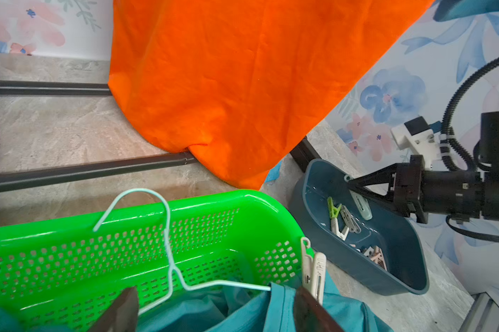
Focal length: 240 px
For the fingertips to be even with the white clothespin near 314,265, the arm must advance eleven centimetres.
The distance separating the green basket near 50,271 from the fingertips is twenty centimetres.
The white clothespin near 314,265 is positioned to the gripper's right.
